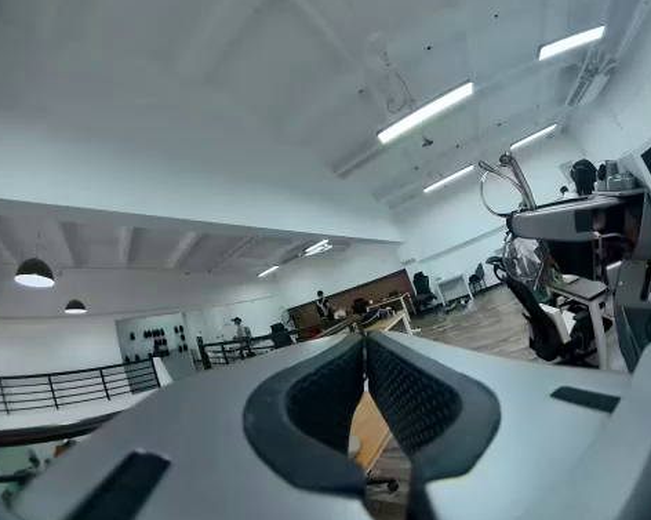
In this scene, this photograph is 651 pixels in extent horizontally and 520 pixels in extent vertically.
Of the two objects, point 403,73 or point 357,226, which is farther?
point 357,226

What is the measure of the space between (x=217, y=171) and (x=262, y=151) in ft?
2.640

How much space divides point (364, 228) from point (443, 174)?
8.559 feet

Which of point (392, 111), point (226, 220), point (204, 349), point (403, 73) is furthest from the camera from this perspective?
point (204, 349)

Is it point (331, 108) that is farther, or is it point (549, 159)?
point (549, 159)

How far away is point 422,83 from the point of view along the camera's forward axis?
6.986 ft

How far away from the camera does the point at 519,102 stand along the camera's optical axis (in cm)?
236.7

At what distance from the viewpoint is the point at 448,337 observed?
3.194 meters

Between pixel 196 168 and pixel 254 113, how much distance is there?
1.248m

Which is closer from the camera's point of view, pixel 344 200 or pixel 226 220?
pixel 226 220

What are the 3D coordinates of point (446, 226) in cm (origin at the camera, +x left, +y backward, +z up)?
(-332.5, -510.6, 87.5)

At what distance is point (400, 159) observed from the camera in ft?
12.771

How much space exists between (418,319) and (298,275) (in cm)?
418.4

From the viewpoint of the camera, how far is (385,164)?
13.169ft

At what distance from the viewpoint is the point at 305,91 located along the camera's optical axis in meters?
2.104

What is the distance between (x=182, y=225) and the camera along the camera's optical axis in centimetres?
149.2

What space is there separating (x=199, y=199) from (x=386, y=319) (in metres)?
2.860

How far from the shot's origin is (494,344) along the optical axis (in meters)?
2.155

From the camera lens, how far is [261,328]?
266.89 inches

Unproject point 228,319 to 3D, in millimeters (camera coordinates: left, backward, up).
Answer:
(3116, -6507, -1916)

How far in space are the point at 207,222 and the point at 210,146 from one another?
32.45 inches

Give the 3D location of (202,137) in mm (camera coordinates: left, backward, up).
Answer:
(1235, -1709, 1136)

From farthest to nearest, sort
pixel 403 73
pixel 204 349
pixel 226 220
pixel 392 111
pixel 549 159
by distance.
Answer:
pixel 204 349 > pixel 549 159 > pixel 392 111 > pixel 403 73 > pixel 226 220
